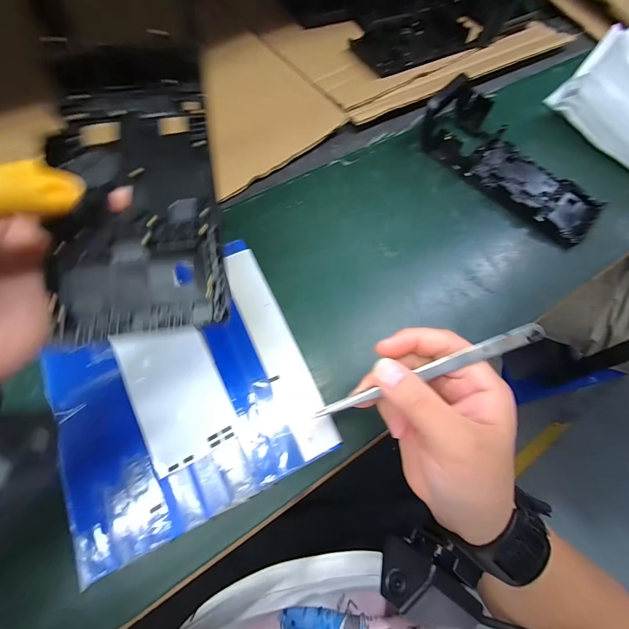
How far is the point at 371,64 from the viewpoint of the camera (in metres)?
0.384

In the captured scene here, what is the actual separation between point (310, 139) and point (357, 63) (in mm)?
152

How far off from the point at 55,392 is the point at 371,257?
0.294 meters

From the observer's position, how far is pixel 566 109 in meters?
0.366

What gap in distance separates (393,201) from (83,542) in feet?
1.282

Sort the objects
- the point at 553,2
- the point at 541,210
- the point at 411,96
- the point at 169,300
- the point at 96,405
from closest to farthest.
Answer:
the point at 169,300
the point at 96,405
the point at 541,210
the point at 411,96
the point at 553,2

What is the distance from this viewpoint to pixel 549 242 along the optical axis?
12.46 inches

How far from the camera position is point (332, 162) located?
33.9cm

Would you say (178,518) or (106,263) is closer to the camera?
(106,263)

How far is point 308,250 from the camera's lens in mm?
296

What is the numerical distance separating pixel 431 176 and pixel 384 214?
0.269ft

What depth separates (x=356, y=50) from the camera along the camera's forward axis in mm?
393

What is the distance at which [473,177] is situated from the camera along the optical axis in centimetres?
33.8

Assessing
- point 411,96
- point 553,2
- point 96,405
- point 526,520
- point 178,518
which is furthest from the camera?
point 553,2

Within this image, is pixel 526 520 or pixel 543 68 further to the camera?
pixel 543 68

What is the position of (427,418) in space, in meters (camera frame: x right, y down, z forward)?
(0.055, 0.050, 0.143)

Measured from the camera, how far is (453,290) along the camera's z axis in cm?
29.3

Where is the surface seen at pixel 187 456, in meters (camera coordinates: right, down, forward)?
(-0.094, 0.105, 0.218)

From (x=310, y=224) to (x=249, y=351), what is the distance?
0.146 metres

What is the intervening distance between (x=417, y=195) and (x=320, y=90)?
6.98 inches

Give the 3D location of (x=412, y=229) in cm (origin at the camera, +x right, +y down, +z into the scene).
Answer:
(10.5, -9.1, 31.4)

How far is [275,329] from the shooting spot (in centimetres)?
25.9

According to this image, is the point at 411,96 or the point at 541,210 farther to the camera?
the point at 411,96
